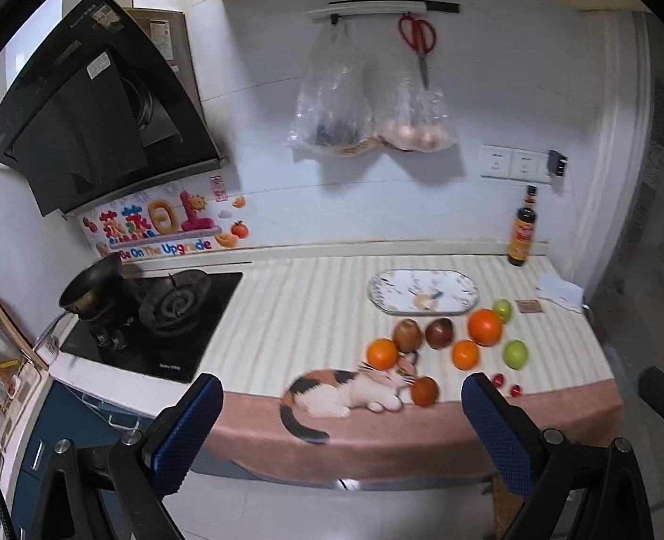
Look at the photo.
Estimate, in the real 3D scene, the distance from pixel (359, 515) to pixel (508, 215). Round it. Spell it out.
one hundred twenty-one centimetres

How far off is pixel (412, 231) from pixel (185, 218)? Round it. Spell it out.
seventy-two centimetres

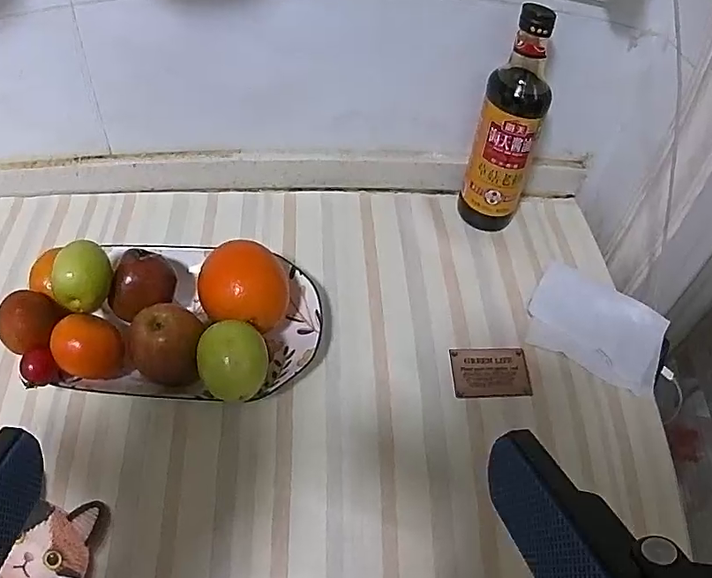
Estimate, in the real 3D scene, the distance from pixel (458, 414) to pixel (678, 256). Round it. Spell it out.
thirty-two centimetres

How far off is pixel (373, 15) from pixel (650, 466)? Round it. Spell it out.
forty-eight centimetres

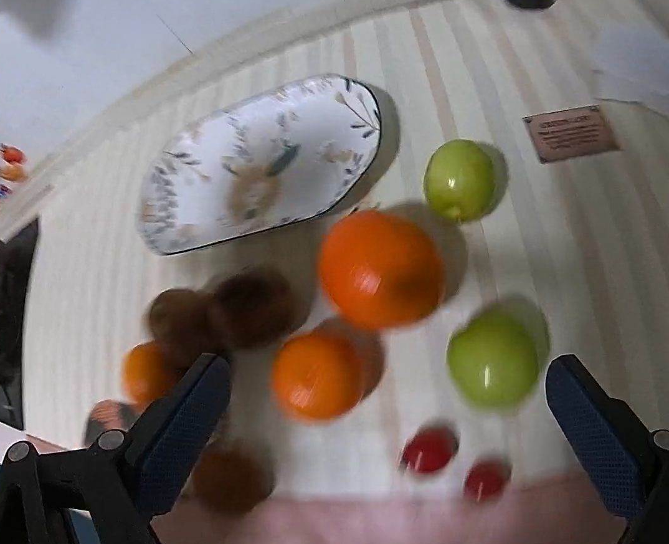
Estimate, in the real 3D scene, the distance from pixel (308, 543) to pixel (118, 235). Round it. Spell it out.
forty-one centimetres

How far off is pixel (296, 248) from pixel (188, 346)? Round it. Spell it out.
twelve centimetres

